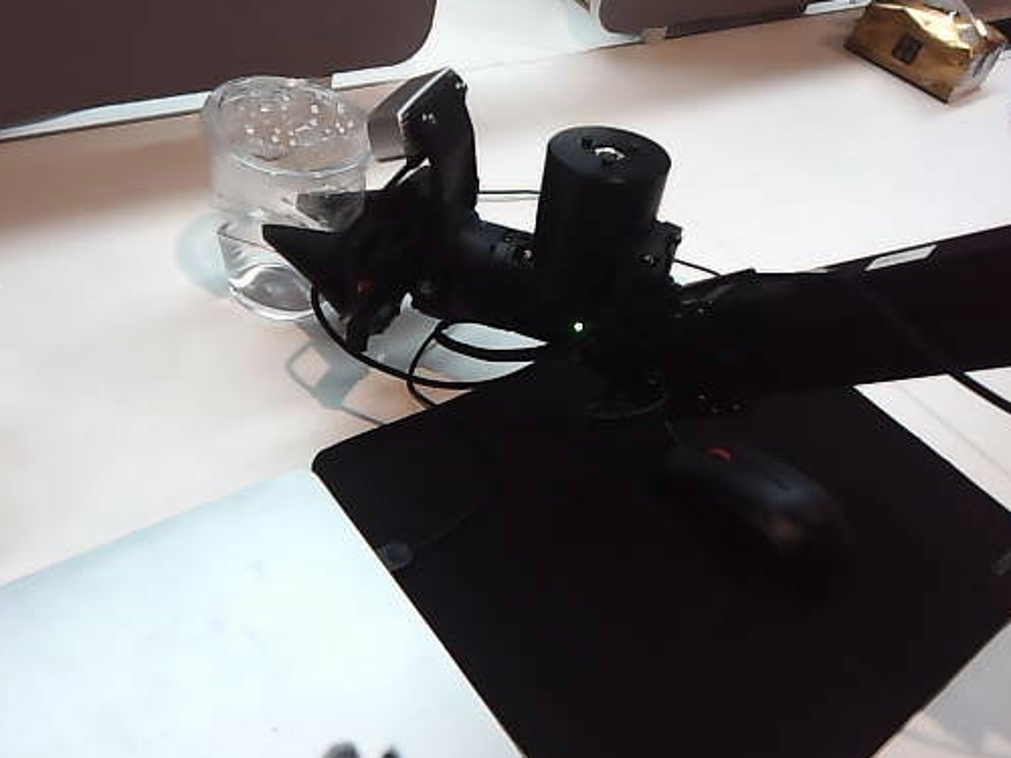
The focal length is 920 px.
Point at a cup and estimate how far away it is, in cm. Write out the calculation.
Pixel: (284, 195)
Opposite edges: (214, 205), (364, 188)
Apparent size = sqrt((364 - 214)^2 + (205 - 188)^2) = 151 px
Real size ≈ 8.6 cm
Distance from the camera = focal length * real size / apparent size = 920 * 8.6 / 151 = 52.4 cm
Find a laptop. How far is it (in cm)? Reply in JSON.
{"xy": [96, 738], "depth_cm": 36.3}
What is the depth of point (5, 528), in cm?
44.0
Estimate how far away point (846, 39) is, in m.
1.09
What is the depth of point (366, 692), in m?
0.40
